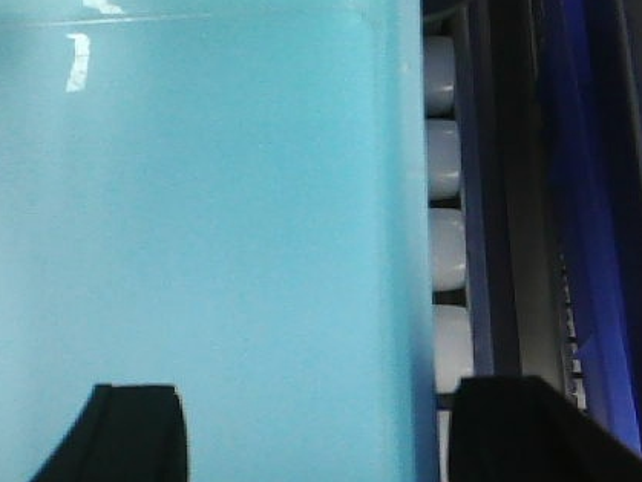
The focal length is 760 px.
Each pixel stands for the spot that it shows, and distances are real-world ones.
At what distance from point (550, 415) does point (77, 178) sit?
177mm

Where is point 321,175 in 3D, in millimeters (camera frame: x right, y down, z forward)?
(0, -22, 246)

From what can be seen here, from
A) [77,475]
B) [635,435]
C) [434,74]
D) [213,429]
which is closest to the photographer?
[77,475]

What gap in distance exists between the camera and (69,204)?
23.3 centimetres

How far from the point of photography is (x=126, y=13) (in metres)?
0.241

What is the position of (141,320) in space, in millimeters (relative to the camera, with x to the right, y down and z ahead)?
(-52, 23, 220)

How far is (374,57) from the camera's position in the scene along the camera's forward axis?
0.276 meters

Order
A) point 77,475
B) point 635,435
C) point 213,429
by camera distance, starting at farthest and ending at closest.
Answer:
point 635,435 → point 213,429 → point 77,475

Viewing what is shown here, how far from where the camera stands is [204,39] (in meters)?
0.248

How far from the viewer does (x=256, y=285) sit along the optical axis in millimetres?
228

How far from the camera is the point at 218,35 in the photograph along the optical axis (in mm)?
248

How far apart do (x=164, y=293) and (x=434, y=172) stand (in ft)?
0.346

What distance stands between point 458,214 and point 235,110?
0.279ft

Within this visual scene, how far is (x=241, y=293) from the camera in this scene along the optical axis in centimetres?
22.6

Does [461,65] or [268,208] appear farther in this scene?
[461,65]

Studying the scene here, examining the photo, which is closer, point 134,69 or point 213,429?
point 213,429

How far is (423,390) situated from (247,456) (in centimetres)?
9.1

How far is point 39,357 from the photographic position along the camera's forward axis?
22.2 cm

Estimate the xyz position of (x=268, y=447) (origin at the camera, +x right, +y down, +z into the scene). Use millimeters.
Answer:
(-15, 60, 221)

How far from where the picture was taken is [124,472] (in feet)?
0.294

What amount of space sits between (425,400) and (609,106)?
161mm

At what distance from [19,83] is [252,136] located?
0.261 feet

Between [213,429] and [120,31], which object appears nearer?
[213,429]
